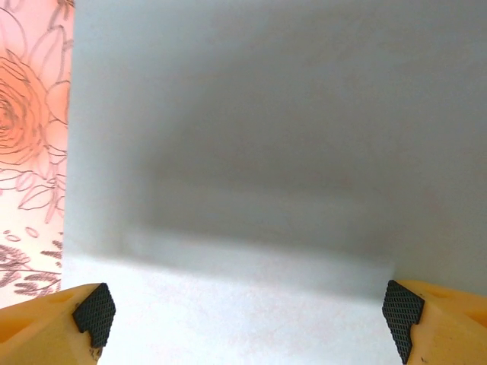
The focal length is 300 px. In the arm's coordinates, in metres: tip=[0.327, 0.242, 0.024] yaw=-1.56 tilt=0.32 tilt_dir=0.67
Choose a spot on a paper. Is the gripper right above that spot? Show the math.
Paper: pixel (36, 28)
Going straight down, the gripper lands at: (255, 278)
Gap right in the picture ≈ -0.073 m
Gap up in the picture ≈ 0.086 m
Picture right, in the arm's axes = (cos(yaw), sin(yaw)) = (cos(-1.56), sin(-1.56)) = (0.011, -1.000)
Picture up, in the arm's axes = (-sin(yaw), cos(yaw)) = (1.000, 0.011)
Move = gap right * picture right + gap up * picture up = -0.073 * (0.011, -1.000) + 0.086 * (1.000, 0.011) = (0.085, 0.074) m
New position = tip + move = (0.327, 0.242) + (0.085, 0.074) = (0.412, 0.316) m
Distance to move = sqrt(0.085^2 + 0.074^2) = 0.113 m
Lined up (within 0.02 m)? 0.113 >= 0.02, so no
